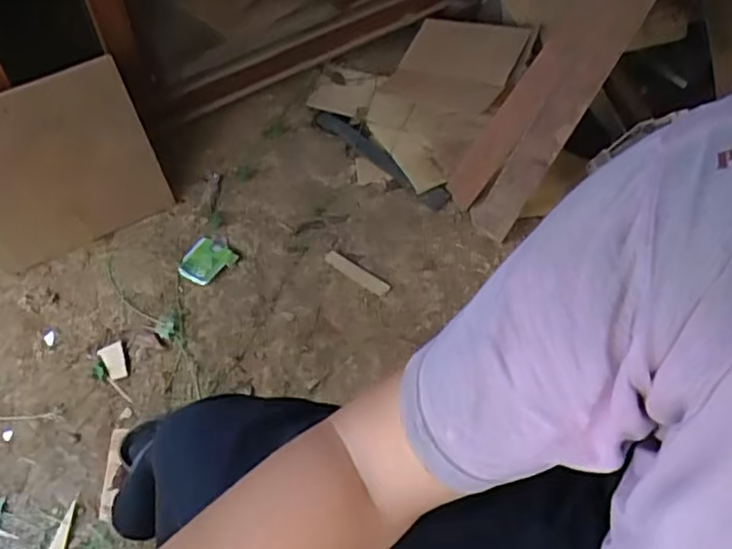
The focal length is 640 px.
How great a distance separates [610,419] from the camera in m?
0.317

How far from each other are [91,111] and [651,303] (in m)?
0.899

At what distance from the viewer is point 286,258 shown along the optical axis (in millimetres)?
1183

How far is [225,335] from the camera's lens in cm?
110.5

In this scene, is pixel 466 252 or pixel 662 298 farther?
pixel 466 252

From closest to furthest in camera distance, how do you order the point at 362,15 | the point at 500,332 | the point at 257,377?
the point at 500,332
the point at 257,377
the point at 362,15

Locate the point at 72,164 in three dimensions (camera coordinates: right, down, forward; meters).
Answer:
(-0.472, -0.177, 1.029)

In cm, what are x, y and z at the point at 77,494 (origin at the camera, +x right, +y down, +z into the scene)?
(-44.4, 33.8, 98.6)

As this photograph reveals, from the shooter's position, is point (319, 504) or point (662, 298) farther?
point (319, 504)

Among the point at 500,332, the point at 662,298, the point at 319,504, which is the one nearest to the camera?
the point at 662,298

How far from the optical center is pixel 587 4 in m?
1.119

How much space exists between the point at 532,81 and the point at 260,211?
1.797 feet

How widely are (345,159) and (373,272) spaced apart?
0.247 meters

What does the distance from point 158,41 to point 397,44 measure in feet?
2.255

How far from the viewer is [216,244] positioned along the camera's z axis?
1.166 m

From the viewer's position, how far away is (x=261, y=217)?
119.6 cm

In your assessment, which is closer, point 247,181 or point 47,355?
point 47,355

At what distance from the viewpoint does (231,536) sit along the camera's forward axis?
0.383 meters

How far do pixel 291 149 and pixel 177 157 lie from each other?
0.214m

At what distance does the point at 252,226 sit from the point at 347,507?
839 millimetres

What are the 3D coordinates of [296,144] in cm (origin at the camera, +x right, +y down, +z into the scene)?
(-13.6, -25.3, 125.3)

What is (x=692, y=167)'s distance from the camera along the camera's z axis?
0.895 ft

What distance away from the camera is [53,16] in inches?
40.31
